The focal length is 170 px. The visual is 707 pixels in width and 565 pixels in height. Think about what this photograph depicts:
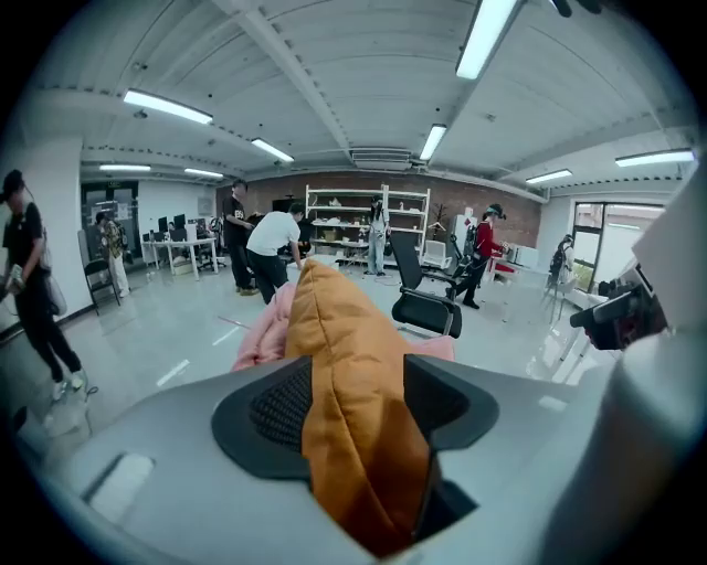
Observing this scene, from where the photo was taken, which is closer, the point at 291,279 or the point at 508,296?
the point at 291,279

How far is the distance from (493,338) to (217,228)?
542.7 cm

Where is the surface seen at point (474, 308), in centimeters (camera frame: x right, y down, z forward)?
(184.5, 48.8, 227.4)

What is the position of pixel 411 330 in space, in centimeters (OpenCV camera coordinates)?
(59.2, 57.6, 170.5)

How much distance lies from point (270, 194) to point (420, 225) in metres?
4.558

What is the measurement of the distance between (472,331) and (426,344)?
5.388 ft

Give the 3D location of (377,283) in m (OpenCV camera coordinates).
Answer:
(0.386, 0.105, 3.111)

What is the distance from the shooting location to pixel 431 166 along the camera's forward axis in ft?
11.869

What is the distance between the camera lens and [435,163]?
3570 mm

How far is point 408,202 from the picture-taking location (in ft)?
13.071

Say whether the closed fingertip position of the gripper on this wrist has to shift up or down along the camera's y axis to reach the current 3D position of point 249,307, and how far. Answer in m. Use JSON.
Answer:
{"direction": "down", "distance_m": 0.331}

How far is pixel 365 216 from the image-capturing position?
13.549 ft

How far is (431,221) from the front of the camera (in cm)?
401.1

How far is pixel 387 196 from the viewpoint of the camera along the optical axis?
360.6cm

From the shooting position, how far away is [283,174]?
4.269 meters

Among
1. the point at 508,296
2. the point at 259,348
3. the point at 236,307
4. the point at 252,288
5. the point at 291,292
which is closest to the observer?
the point at 259,348

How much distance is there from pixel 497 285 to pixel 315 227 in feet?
16.193

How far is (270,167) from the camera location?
13.750 ft

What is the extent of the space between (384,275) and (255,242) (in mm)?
2626

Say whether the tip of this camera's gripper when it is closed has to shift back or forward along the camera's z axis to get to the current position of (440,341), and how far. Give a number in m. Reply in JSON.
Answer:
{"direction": "forward", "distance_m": 0.517}

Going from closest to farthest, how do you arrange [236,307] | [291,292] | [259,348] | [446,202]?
[259,348] → [291,292] → [236,307] → [446,202]

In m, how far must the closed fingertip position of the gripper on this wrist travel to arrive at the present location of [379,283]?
3.037

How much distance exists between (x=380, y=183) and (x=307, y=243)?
2.465m

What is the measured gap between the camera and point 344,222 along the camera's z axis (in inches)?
163.85

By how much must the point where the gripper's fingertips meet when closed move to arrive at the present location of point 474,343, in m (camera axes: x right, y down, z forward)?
(1.282, 0.677, 1.423)

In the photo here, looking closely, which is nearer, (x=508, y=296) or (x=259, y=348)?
(x=259, y=348)
